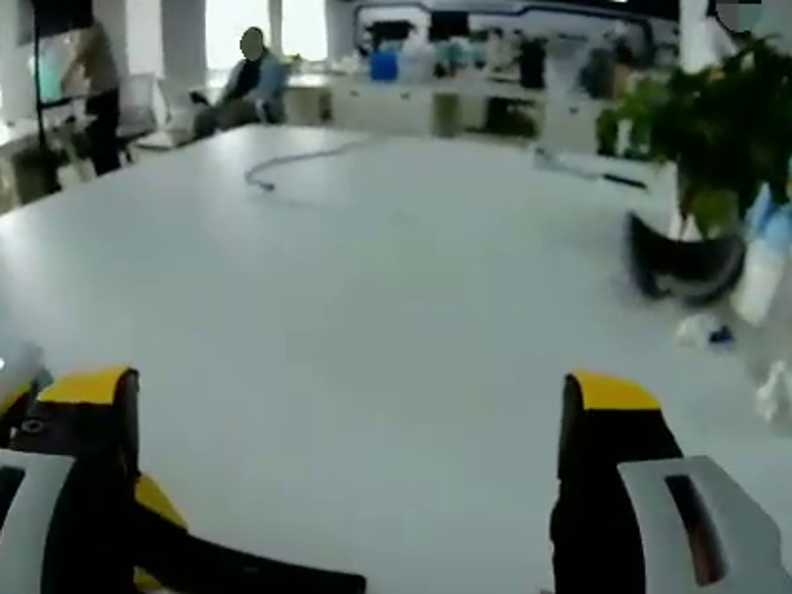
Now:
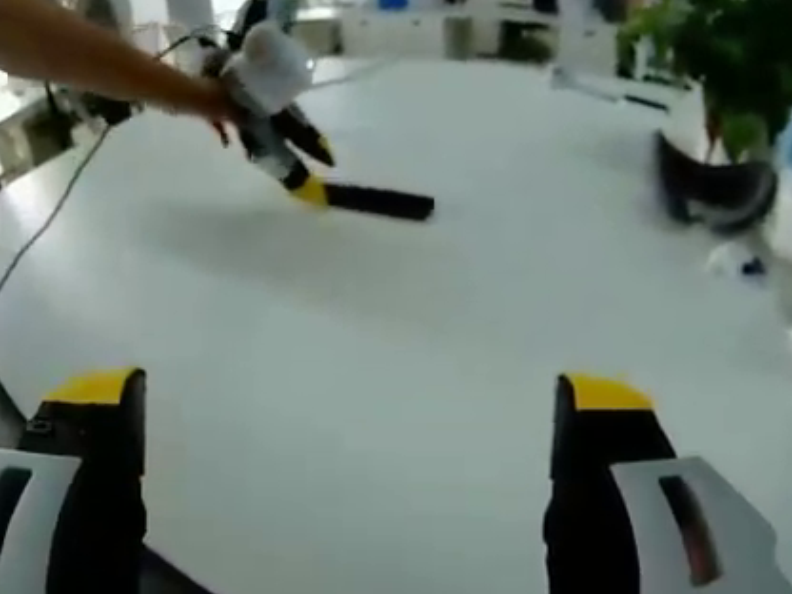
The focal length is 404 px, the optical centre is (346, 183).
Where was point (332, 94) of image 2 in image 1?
[319, 166]
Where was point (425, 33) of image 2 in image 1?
[413, 107]
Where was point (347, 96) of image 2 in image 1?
[334, 169]
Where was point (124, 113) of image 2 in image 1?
[114, 162]
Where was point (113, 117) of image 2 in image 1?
[103, 164]
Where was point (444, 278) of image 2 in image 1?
[421, 350]
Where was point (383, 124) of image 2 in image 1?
[369, 199]
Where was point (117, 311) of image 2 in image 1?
[103, 358]
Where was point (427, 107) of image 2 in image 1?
[412, 184]
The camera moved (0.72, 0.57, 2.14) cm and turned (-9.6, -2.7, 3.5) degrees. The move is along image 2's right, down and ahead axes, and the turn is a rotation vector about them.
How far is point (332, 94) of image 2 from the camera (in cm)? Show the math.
Match in image 1: (319, 166)
Lens distortion: small
With the camera's turn undone = (319, 166) rotated by (9.6, 2.7, -3.5) degrees = (335, 98)
Shift in y = 98 - 94 = 4 px, too small to triangulate
Depth ≈ 87.0 cm
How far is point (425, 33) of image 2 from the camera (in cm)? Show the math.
Match in image 1: (413, 107)
Lens distortion: too large to triangulate
Depth ≈ 267.9 cm
